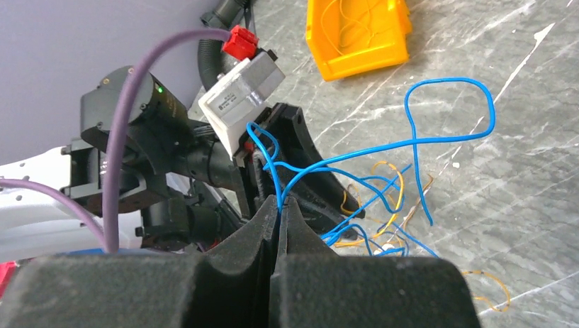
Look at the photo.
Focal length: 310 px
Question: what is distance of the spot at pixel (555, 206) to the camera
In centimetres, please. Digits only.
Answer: 29.0

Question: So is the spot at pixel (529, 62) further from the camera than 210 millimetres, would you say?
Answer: Yes.

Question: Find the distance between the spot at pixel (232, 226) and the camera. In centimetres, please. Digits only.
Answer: 53.4

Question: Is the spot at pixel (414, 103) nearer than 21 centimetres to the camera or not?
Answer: No.

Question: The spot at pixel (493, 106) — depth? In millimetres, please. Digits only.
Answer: 332

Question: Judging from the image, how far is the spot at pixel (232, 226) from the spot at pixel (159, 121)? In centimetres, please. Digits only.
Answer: 33.2

